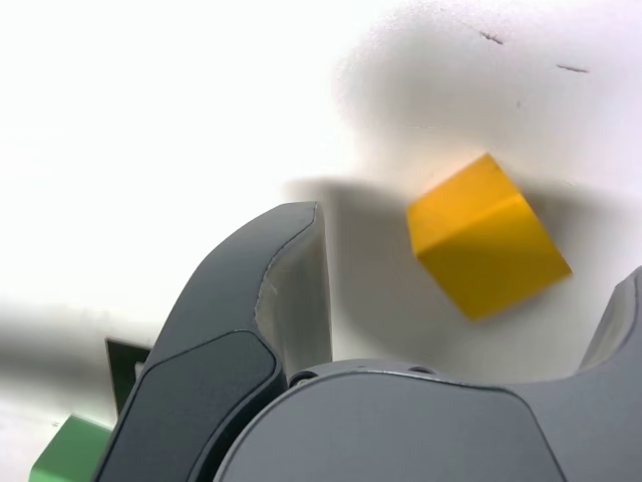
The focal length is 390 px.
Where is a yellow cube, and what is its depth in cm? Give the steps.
Position in the image: (479, 240)
Edge pixels: (441, 184), (519, 300)
Size in the image = √((519 − 441)² + (300 − 184)²) = 140 px
Real size ≈ 5.4 cm
Depth = focal length × real size ÷ size in the image = 390 × 5.4 ÷ 140 = 15.0 cm
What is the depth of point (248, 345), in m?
0.073
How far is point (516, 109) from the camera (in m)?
0.149
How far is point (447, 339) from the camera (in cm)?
21.1
